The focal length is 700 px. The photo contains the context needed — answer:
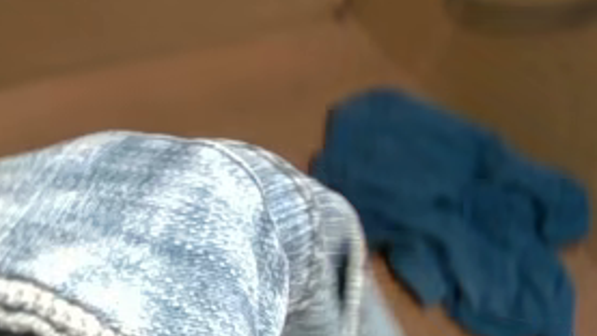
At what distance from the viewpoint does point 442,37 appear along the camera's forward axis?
3.280 feet

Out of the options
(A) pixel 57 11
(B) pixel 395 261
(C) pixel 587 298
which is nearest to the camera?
(A) pixel 57 11

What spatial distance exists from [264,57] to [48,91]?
0.307 metres

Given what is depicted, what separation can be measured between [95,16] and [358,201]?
365 mm

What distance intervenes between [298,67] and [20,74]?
37.6 centimetres

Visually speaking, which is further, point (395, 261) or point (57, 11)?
point (395, 261)

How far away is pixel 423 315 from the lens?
0.769 m

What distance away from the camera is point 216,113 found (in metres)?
0.854

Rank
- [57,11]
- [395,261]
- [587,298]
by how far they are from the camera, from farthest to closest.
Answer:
[587,298] → [395,261] → [57,11]

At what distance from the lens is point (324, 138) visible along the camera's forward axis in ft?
2.923

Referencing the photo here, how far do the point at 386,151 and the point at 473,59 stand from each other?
209mm

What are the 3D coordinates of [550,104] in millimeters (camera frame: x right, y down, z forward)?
(308, -80, 925)

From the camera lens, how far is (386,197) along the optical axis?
2.680 ft

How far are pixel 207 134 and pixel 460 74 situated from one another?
37.7cm

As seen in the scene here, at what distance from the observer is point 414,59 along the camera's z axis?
3.417 feet

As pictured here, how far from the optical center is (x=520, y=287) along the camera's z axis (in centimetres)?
81.2

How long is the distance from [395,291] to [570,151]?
1.031ft

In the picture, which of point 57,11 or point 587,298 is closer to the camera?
point 57,11

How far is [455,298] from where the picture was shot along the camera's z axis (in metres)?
0.788

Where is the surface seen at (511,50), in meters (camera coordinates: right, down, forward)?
(0.266, -0.150, 0.937)

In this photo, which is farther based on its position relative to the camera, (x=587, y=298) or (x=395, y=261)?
(x=587, y=298)

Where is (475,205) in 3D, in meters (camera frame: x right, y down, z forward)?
(0.203, 0.044, 0.865)

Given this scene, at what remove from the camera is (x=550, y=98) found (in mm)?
923
